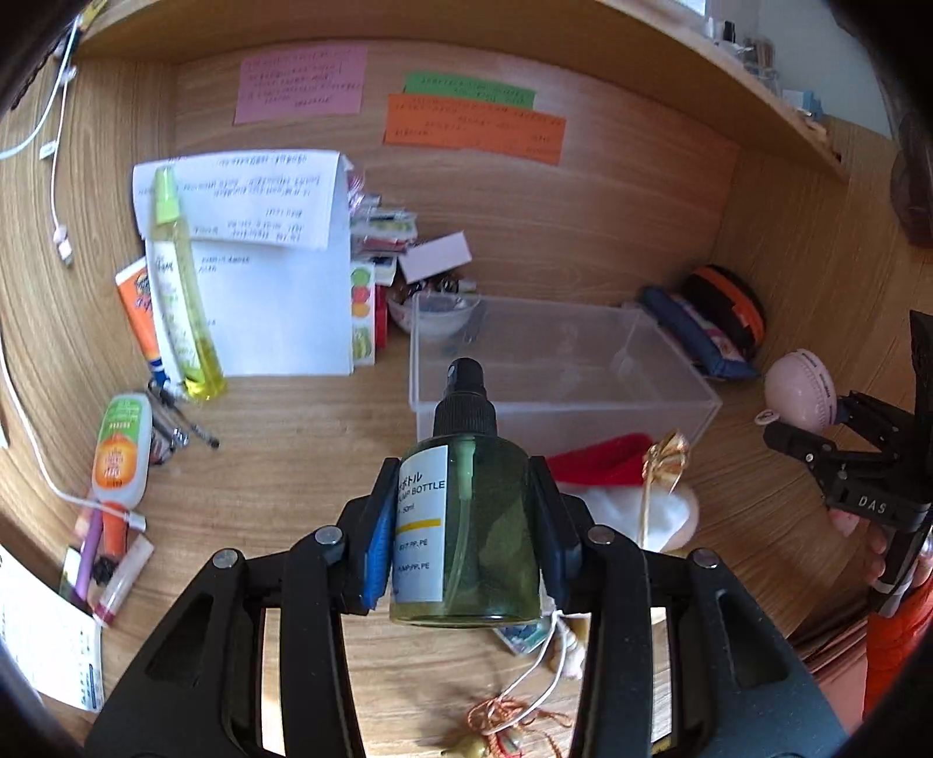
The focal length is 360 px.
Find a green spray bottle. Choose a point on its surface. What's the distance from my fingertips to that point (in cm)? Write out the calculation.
Where the fingertips would meet: pixel (466, 471), depth ≈ 13.1 cm
Green spray bottle: pixel (465, 564), depth ≈ 7.5 cm
Ahead = object depth - fingertip depth = 7.5 - 13.1 = -5.6 cm
Right of the fingertips ≈ 0.0 cm
Down from the fingertips ≈ 0.8 cm
Total distance = √(ahead² + right² + down²) = √((-5.6)² + 0.0² + 0.8²) = 5.7 cm
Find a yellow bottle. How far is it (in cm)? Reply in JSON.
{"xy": [179, 295], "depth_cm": 21.8}
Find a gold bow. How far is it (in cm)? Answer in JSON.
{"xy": [669, 456], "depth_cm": 17.2}
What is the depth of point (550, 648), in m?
0.16
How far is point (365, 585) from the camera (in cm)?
6.7
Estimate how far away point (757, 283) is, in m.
0.39
